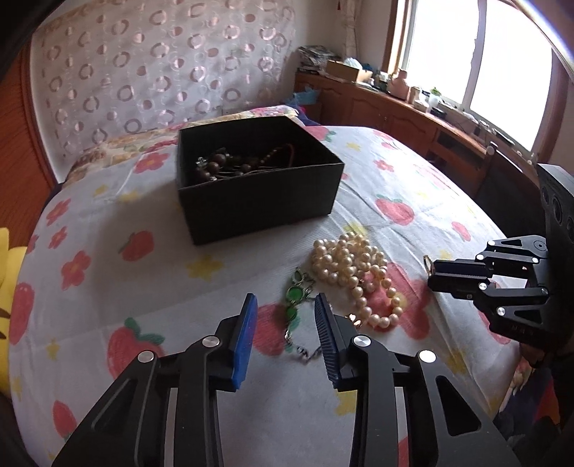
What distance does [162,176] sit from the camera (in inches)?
9.16

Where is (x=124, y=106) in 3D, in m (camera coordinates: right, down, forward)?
(-1.333, -1.138, 1.174)

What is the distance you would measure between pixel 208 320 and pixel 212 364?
6.8 cm

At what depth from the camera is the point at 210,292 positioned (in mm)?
144

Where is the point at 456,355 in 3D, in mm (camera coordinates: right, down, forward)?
(135, 87, 119)

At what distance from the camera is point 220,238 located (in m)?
0.172

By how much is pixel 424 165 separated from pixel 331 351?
1.300 ft

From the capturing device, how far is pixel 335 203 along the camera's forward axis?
219 millimetres

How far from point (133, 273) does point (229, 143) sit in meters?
0.171

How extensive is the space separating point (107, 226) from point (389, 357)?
0.255m

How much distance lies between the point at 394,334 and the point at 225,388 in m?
0.120

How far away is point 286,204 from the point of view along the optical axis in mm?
172

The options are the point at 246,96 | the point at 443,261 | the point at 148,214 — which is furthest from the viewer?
the point at 246,96

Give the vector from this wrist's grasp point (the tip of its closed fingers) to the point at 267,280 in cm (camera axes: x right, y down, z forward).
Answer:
(-1.3, -1.0, 2.5)

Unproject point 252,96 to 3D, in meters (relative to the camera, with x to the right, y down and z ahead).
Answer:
(-0.318, -1.379, 1.705)

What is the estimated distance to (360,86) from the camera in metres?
1.288

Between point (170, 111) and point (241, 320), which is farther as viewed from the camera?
point (170, 111)

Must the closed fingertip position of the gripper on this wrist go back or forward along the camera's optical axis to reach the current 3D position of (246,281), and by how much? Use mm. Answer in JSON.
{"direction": "forward", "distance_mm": 23}

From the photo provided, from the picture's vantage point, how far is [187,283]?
0.481 feet

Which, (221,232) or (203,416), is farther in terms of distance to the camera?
(221,232)

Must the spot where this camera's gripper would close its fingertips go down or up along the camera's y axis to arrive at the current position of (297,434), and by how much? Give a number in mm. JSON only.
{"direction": "down", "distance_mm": 71}

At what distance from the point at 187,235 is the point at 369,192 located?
0.202 meters

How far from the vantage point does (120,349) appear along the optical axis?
10.5cm

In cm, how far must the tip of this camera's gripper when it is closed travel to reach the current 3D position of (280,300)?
1.6

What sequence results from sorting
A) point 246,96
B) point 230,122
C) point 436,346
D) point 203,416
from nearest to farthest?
point 203,416 < point 436,346 < point 230,122 < point 246,96

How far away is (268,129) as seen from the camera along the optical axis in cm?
23.4

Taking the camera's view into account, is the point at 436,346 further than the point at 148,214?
No
